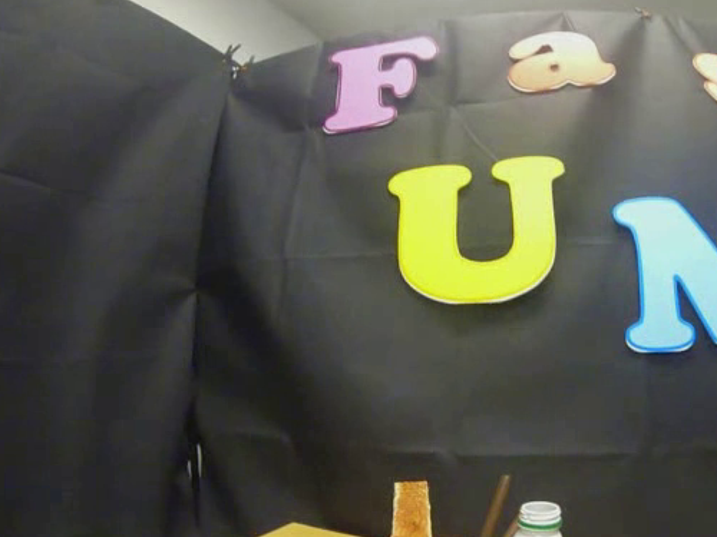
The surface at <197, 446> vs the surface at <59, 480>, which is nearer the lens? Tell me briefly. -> The surface at <59, 480>, I think.
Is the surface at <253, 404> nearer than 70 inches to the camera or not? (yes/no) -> yes
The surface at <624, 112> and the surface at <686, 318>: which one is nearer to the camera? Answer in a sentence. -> The surface at <686, 318> is the nearer one.
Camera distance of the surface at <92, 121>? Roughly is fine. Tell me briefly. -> About 31 inches.
